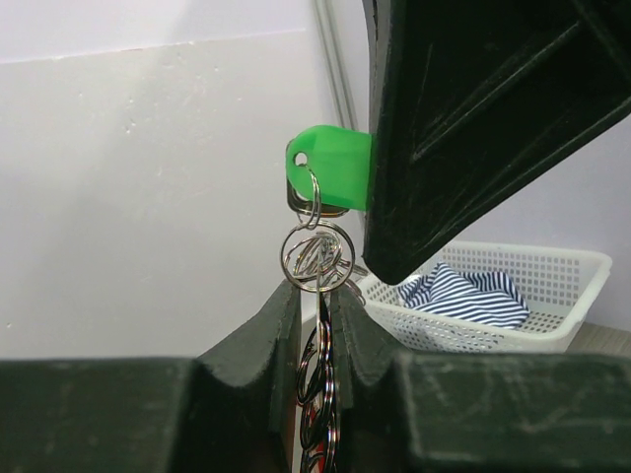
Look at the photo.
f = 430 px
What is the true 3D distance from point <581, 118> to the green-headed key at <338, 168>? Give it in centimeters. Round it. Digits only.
6

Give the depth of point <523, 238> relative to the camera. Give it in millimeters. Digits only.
747

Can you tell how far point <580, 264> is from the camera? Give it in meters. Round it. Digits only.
0.67

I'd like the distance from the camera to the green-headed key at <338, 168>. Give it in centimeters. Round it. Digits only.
12

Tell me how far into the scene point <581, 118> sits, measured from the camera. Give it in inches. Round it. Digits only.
4

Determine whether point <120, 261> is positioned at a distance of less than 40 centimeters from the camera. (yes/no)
no

